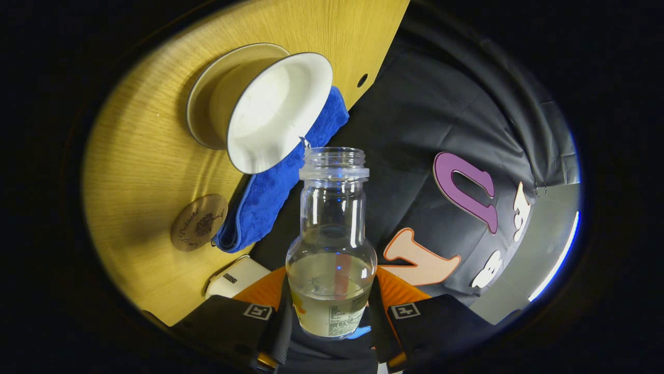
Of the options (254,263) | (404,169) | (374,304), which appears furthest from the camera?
(404,169)

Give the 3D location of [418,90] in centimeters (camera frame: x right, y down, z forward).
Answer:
(27.7, -36.9, 38.2)

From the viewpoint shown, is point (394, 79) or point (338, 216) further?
point (394, 79)

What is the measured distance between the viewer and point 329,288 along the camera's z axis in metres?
0.08

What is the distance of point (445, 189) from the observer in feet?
1.22

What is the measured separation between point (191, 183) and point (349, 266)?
0.573ft

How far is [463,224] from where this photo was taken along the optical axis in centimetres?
40.8

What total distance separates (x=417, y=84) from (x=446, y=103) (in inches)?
4.56

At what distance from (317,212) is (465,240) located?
22.74 inches

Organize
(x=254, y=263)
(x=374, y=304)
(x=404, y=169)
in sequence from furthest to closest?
(x=404, y=169) → (x=254, y=263) → (x=374, y=304)

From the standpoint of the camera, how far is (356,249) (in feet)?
0.30

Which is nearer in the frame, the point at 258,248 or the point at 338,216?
the point at 338,216

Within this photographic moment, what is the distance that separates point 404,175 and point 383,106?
10.14 inches

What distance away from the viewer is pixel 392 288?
8.8 cm

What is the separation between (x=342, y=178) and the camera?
0.09 metres

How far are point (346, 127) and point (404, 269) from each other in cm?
53.5

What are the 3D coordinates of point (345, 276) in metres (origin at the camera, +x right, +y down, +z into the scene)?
(0.007, 0.055, 0.084)

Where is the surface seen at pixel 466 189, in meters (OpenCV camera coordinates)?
(0.417, -0.008, 0.393)

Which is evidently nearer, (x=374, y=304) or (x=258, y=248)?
(x=374, y=304)

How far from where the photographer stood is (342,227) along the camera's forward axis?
0.09 m

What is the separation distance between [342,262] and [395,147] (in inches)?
18.34

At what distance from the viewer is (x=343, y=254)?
0.287 feet

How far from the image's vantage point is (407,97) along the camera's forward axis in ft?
1.33
